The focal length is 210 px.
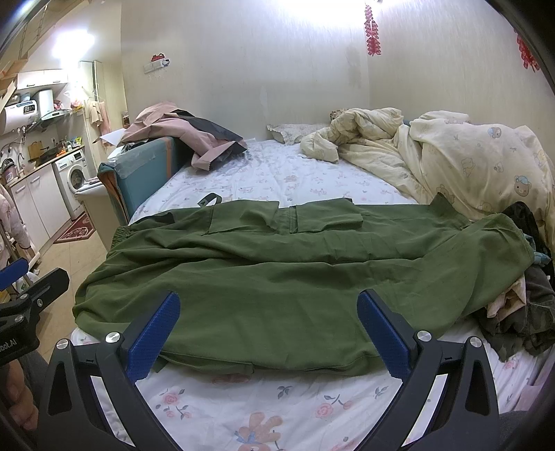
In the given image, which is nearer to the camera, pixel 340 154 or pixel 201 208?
pixel 201 208

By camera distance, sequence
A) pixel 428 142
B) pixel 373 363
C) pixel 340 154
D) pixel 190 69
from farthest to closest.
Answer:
pixel 190 69 → pixel 340 154 → pixel 428 142 → pixel 373 363

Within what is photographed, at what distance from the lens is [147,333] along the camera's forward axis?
7.2cm

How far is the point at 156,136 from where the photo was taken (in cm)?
89.9

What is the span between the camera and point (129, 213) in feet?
1.838

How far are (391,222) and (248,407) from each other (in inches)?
19.48

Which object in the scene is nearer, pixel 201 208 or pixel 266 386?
pixel 266 386

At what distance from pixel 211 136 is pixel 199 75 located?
0.810 m

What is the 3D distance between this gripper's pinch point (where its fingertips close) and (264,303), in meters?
0.195

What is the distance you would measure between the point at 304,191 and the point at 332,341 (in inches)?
19.95

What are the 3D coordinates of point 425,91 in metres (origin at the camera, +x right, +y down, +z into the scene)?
(0.953, -0.856, 0.830)

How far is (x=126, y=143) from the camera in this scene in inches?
35.08

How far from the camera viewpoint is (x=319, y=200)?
61.5cm

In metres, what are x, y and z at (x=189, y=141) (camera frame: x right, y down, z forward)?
(-0.398, -0.439, 0.929)

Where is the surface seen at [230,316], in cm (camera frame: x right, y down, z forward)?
(-5.9, 12.5, 29.3)

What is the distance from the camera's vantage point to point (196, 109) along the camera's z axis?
141.4 cm

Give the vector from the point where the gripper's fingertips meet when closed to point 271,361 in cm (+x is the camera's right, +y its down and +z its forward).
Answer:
(0.1, 11.8, 9.1)

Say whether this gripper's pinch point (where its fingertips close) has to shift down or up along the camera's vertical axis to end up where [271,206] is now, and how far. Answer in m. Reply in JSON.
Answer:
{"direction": "up", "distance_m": 0.100}

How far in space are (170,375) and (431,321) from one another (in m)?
0.376

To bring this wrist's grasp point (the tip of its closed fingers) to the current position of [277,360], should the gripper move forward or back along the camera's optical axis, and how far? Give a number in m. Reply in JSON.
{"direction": "forward", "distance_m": 0.093}

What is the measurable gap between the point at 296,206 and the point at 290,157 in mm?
583

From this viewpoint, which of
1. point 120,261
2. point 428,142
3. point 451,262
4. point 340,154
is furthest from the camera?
point 340,154

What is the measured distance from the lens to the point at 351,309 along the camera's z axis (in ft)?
0.955

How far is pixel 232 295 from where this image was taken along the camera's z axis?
32.0 cm

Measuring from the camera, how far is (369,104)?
1.492 metres

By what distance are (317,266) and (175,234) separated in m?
0.344

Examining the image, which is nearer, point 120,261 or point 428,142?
point 120,261
